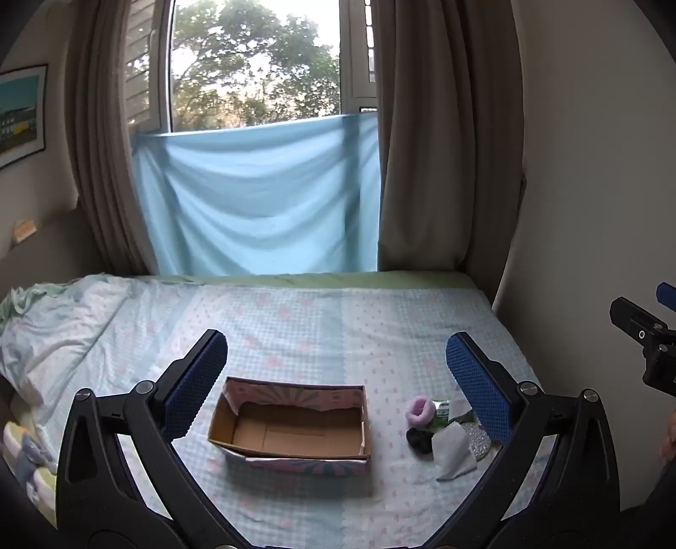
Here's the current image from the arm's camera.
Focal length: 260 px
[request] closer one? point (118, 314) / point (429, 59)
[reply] Point (429, 59) is closer to the camera.
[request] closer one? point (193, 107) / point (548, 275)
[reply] Point (548, 275) is closer to the camera.
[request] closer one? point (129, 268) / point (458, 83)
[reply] Point (458, 83) is closer to the camera.
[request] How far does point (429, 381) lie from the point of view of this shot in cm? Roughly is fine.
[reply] Close to 59 cm.
